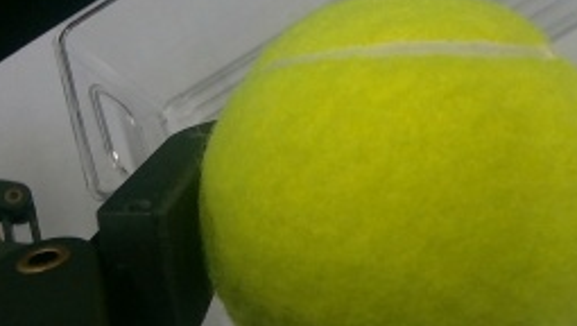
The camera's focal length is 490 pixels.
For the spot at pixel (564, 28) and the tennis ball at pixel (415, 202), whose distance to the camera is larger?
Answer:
The spot at pixel (564, 28).
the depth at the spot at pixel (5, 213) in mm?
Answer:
186 mm.
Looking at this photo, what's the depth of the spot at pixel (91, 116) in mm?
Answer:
220 mm.
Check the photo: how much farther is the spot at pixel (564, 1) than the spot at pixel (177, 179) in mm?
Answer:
137 mm.
